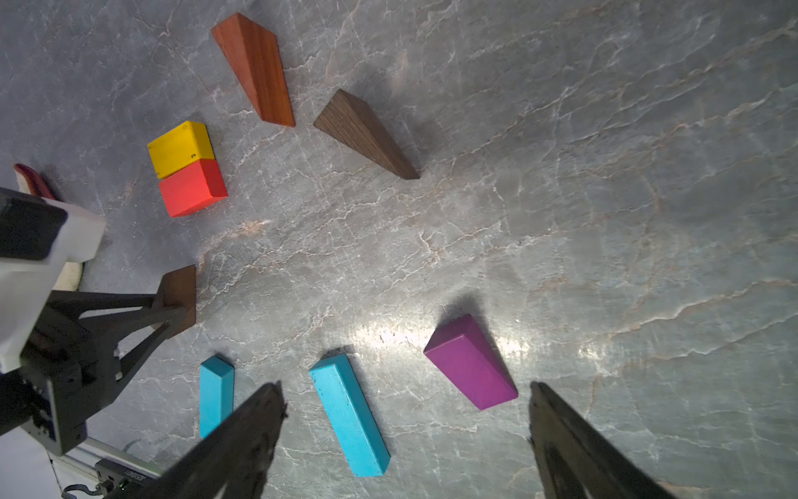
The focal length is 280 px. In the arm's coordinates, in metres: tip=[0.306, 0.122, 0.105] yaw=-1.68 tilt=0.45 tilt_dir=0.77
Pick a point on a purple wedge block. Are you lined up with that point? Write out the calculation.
Purple wedge block: at (471, 362)
Going straight down, the gripper lands at: (452, 299)
Gap right in the image ≈ 0.016 m
Gap up in the image ≈ -0.027 m
Image right, in the arm's axes = (cos(yaw), sin(yaw)) = (cos(-1.68), sin(-1.68)) = (-0.109, -0.994)
Image up, in the arm's axes = (-sin(yaw), cos(yaw)) = (0.994, -0.109)
Move = gap right × image right + gap up × image up = 0.016 × (-0.109, -0.994) + (-0.027) × (0.994, -0.109) = (-0.029, -0.013) m
New position = tip + move = (0.306, 0.122) + (-0.029, -0.013) = (0.277, 0.109) m
Distance to move = √((-0.029)² + (-0.013)²) = 0.032 m
Lined up (within 0.02 m)? 0.032 ≥ 0.02, so no
